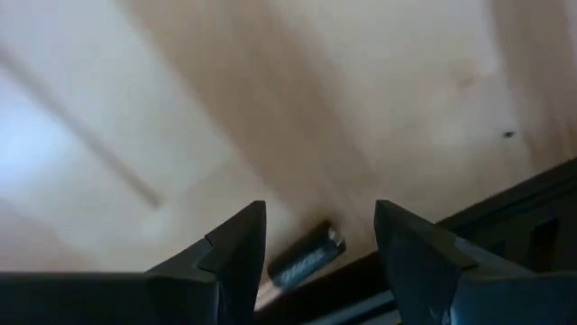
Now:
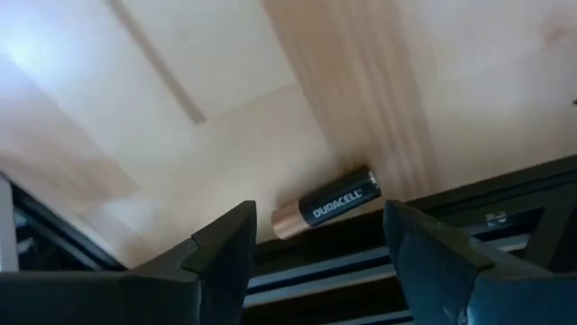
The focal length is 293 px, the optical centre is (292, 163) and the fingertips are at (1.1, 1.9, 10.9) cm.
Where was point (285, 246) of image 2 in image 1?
[261, 317]
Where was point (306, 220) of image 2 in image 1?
[278, 286]
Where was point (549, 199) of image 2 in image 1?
[507, 231]
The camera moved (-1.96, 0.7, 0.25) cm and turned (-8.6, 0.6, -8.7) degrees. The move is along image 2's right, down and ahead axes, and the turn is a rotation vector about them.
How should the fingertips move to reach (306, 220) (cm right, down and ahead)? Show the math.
In image 1: (278, 286)
Lens distortion: small
Corrected for the turn = (278, 286) rotated by (8.6, -0.6, 8.7) degrees = (261, 234)
Disparity in x = 261 - 306 = -45 px
Pixels from centre = 261 - 292 = -31 px
Depth = (focal length × move right - pixels from centre × move ahead) / disparity = (293 × (-1.96) - (-31) × 0.25) / (-45) = (-574.28 - (-7.75)) / (-45) = -566.53 / (-45) = 12.6 cm
Right of the camera = (x - centre x) × depth / focal length = (306 - 292) × 12.6 / 293 = 0.6 cm
Down from the camera = (y - centre y) × depth / focal length = (220 - 163) × 12.6 / 293 = 2.5 cm
Offset = (right, down, depth) - fingertips = (0.6, 2.5, 12.6) - (1.1, 1.9, 10.9) = (-0.5, 0.6, 1.7) cm
If I closed now, would that point be between the fingertips? maybe
